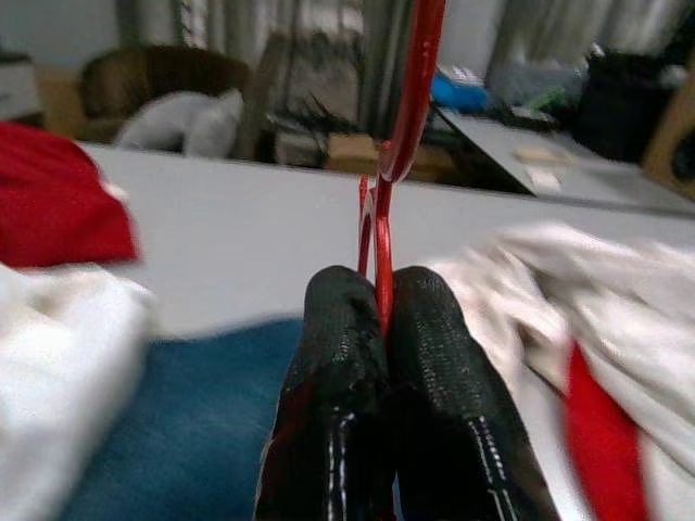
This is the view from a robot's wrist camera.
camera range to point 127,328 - 252 millimeters
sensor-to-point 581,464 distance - 265 millimeters
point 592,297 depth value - 359 millimeters
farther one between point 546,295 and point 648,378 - Point 546,295
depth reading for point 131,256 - 396 millimeters
